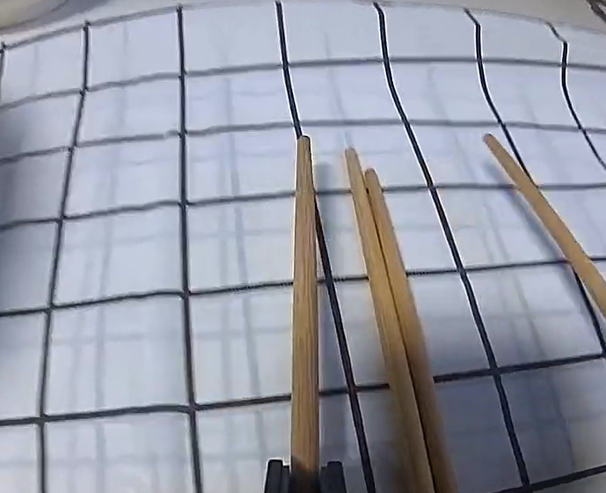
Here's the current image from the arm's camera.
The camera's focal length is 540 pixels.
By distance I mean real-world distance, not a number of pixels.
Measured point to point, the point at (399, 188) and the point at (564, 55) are 13 cm apart.
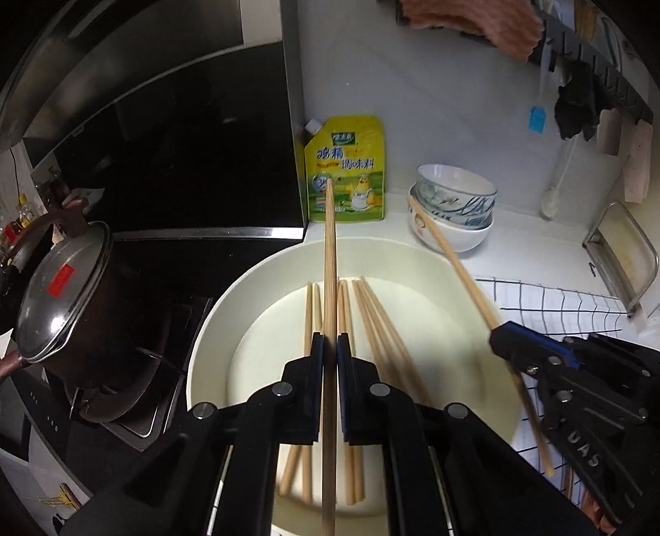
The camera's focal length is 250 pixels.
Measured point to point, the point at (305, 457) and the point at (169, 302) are 23 cm apart.
